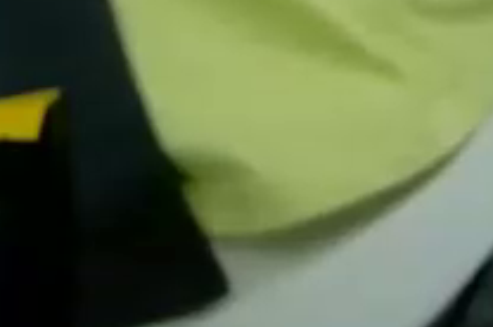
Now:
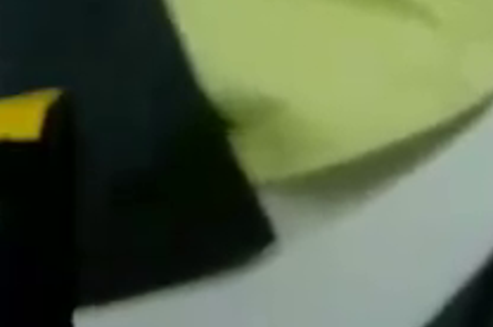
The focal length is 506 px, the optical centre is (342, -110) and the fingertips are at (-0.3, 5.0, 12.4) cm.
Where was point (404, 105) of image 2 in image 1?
[362, 164]
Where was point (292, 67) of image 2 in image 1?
[252, 123]
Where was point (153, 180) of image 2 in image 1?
[111, 229]
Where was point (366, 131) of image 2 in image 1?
[323, 190]
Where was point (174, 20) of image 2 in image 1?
[134, 70]
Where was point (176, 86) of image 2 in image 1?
[135, 137]
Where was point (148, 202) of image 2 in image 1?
[106, 250]
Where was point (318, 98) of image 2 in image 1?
[277, 155]
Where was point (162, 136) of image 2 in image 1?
[121, 182]
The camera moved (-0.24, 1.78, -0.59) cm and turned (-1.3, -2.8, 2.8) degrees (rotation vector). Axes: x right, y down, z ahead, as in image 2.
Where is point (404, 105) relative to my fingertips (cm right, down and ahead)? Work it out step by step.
Match in image 1: (362, 164)
Lens distortion: too large to triangulate
Depth ≈ 18.5 cm
Right of the camera ≈ 2.4 cm
Down from the camera ≈ 8.5 cm
Offset = (right, down, depth) - fingertips = (2.4, 8.5, 18.5) - (-0.3, 5.0, 12.4) = (2.7, 3.5, 6.1) cm
Is that point where the fingertips would close? no
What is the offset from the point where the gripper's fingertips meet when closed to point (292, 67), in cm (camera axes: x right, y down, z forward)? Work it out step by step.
Match in image 1: (252, 123)
Lens distortion: too large to triangulate
Depth ≈ 18.5 cm
Right of the camera ≈ -1.9 cm
Down from the camera ≈ 6.8 cm
Offset = (right, down, depth) - fingertips = (-1.9, 6.8, 18.5) - (-0.3, 5.0, 12.4) = (-1.6, 1.8, 6.1) cm
Is that point where the fingertips would close? no
